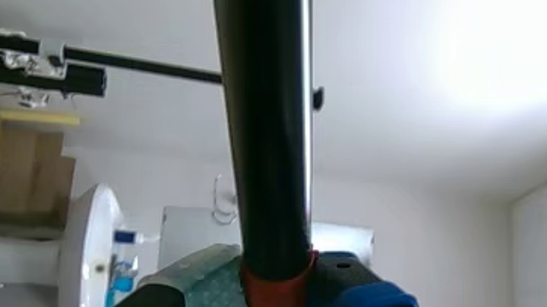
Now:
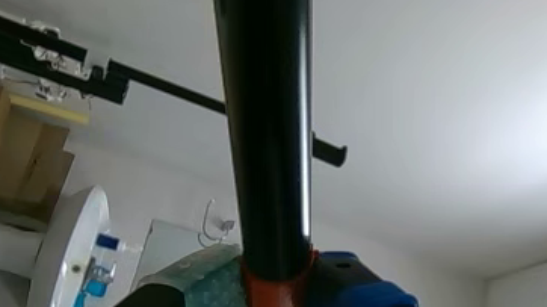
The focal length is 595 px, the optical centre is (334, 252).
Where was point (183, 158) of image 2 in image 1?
[180, 139]
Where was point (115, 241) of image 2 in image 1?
[132, 234]
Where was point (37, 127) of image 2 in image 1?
[32, 138]
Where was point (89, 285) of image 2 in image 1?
[116, 281]
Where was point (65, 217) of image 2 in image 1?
[76, 220]
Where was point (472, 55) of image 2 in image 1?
out of view
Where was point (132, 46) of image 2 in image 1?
[101, 34]
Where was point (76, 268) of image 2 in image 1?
[99, 268]
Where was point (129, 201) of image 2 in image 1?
[137, 193]
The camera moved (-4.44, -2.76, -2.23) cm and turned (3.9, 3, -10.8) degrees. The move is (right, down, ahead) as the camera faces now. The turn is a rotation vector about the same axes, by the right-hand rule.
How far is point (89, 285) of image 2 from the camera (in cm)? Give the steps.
In image 1: (116, 281)
Lens distortion: small
Corrected for the turn = (116, 281) rotated by (-3.9, -3, 10.8) degrees = (74, 277)
Disparity in x = 74 - 89 = -15 px
Pixels from centre = 74 - 334 = -260 px
Depth = (focal length × move right - pixels from centre × move ahead) / disparity = (595 × (-4.44) - (-260) × (-2.23)) / (-15) = (-2641.8 - 579.8) / (-15) = -3221.6 / (-15) = 214.8 cm
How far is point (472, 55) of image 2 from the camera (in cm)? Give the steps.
In image 1: out of view, so can't triangulate
Estimated depth ≈ 135.7 cm
